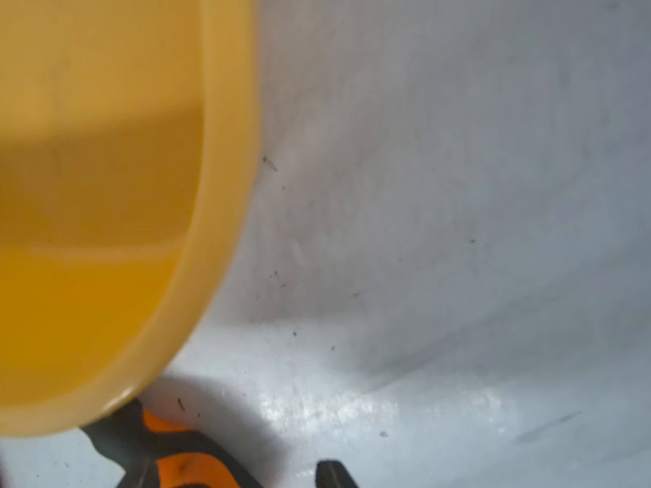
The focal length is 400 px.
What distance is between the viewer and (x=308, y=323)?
0.117 metres

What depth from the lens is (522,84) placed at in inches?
4.06

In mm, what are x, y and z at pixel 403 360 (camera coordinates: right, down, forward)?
(20, 30, 118)

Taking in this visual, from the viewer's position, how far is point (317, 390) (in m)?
0.121

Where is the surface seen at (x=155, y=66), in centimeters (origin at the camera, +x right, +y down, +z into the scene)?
(-4.6, -4.5, 10.1)

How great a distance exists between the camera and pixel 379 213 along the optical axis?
0.109 metres

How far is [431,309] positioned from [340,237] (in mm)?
30

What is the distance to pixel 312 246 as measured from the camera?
112mm

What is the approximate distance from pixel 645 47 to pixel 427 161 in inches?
1.80

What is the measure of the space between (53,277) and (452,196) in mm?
114

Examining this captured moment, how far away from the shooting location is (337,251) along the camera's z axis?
0.368 ft

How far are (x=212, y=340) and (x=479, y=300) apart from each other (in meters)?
0.075

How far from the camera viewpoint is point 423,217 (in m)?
0.109

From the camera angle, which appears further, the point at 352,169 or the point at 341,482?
the point at 352,169

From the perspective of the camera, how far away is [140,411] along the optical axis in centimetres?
12.2

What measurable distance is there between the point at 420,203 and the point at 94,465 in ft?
0.466

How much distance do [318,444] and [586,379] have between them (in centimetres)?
7.2

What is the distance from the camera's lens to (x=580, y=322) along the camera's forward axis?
113 millimetres

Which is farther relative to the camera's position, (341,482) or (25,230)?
(25,230)

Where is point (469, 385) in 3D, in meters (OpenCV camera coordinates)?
(0.037, 0.036, 0.118)

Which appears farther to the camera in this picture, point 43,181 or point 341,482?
point 43,181
